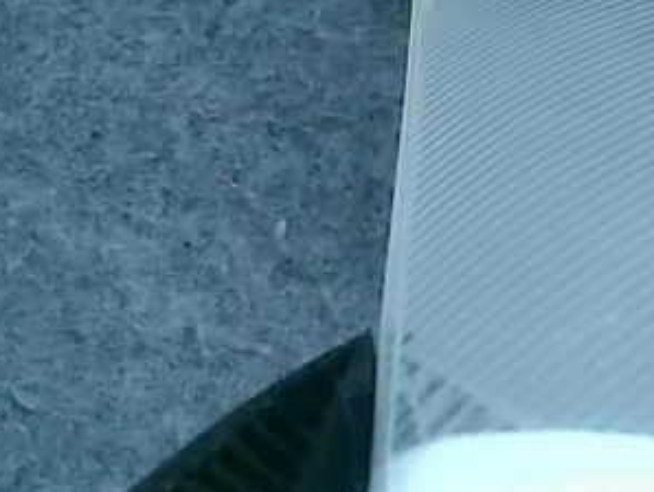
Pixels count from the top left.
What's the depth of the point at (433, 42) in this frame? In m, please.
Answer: I'd say 0.23 m.
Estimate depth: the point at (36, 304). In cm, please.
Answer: The point at (36, 304) sits about 25 cm away.
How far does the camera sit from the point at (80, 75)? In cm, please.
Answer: I'd estimate 25 cm.
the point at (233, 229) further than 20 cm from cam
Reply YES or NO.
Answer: YES
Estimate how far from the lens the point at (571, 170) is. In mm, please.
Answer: I'd say 225 mm.
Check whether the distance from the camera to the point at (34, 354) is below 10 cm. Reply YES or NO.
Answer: NO
